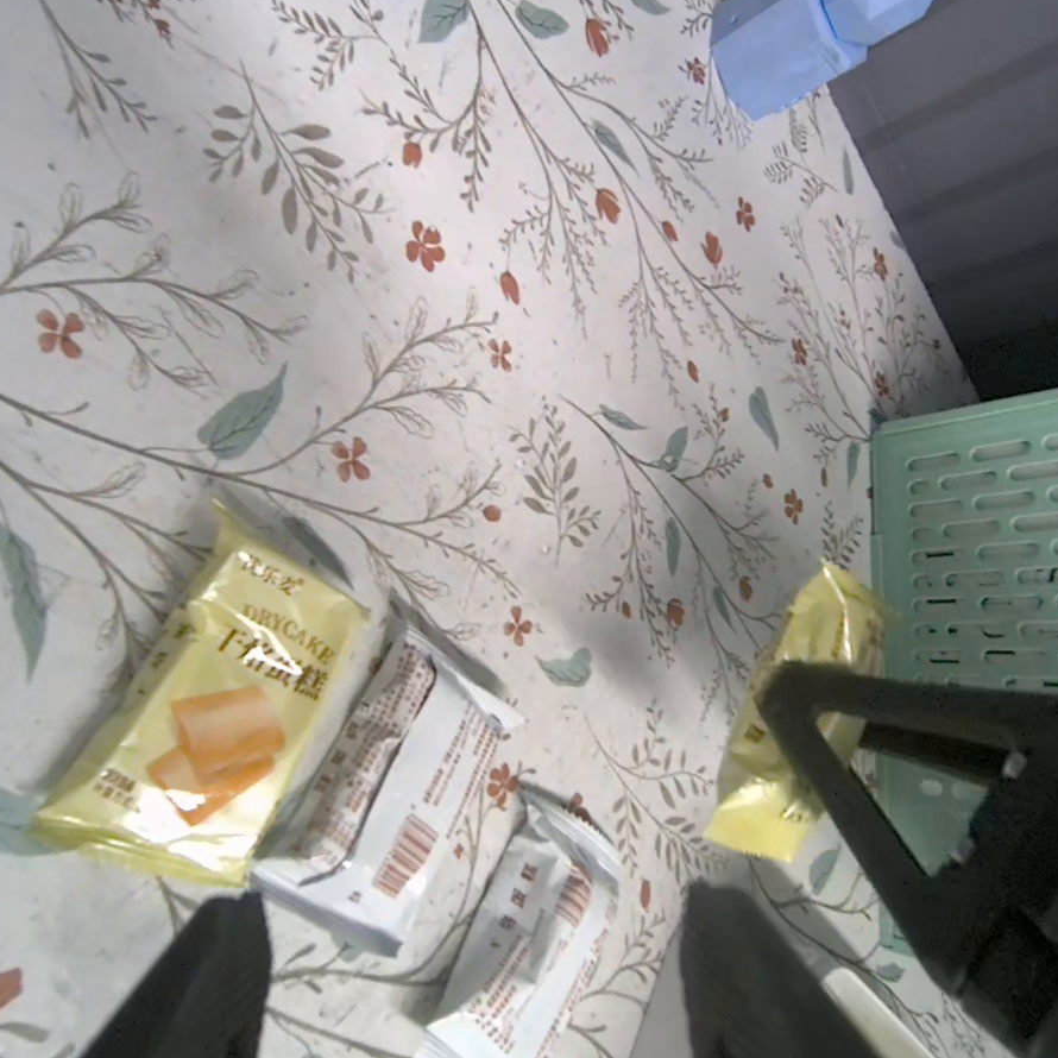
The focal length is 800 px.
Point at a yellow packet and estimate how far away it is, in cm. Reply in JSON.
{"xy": [169, 793], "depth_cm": 18.8}
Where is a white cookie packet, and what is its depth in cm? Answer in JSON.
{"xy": [549, 902], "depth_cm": 25.3}
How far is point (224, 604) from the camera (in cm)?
20.1
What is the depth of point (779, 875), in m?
0.35
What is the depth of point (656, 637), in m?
0.33
